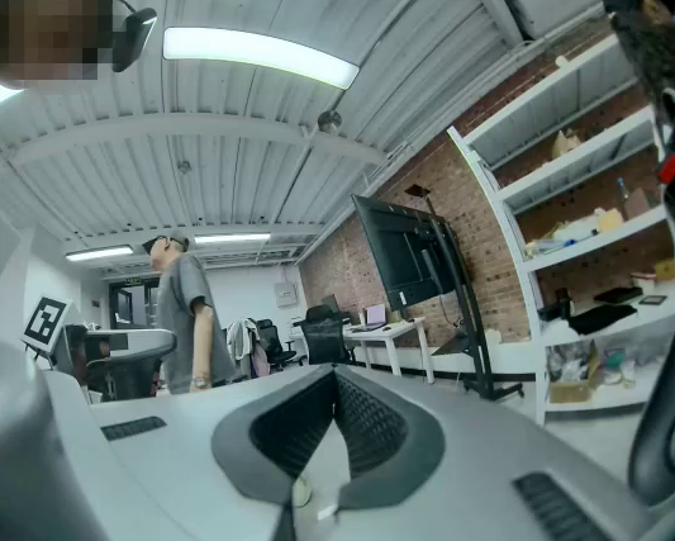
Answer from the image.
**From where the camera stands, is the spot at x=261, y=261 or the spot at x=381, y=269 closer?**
the spot at x=381, y=269

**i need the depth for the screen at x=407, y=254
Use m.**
1.09 m

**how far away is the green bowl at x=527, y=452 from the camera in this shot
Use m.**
not visible

